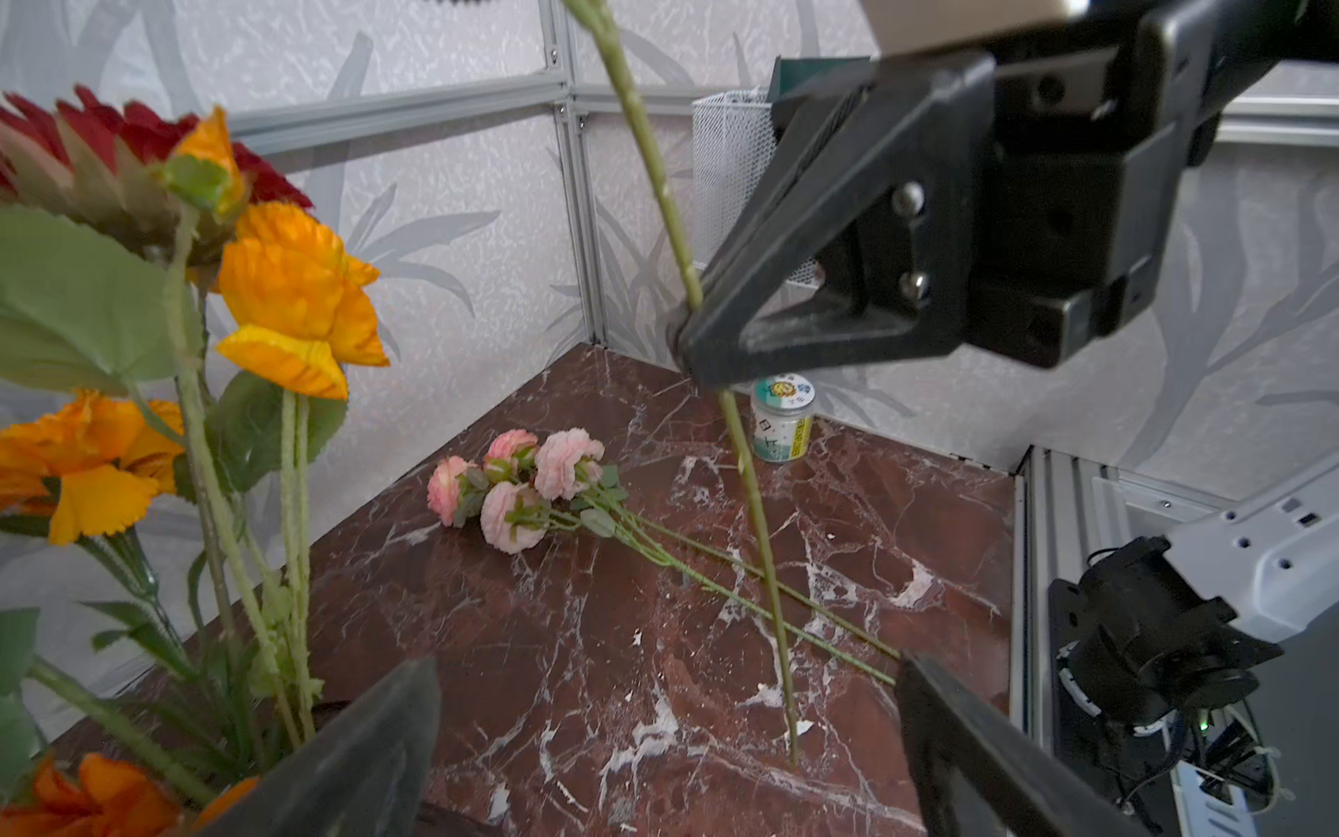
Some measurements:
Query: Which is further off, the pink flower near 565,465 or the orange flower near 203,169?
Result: The pink flower is further.
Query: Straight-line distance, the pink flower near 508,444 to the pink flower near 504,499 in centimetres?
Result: It comes to 8.7 cm.
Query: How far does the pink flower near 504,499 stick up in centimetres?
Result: It stands 5.9 cm high.
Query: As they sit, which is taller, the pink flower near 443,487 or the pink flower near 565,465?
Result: The pink flower near 565,465 is taller.
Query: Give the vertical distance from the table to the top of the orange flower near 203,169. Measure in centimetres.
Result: Its top is 42.3 cm up.
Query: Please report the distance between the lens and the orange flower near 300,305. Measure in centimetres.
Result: Maybe 16.7 cm.
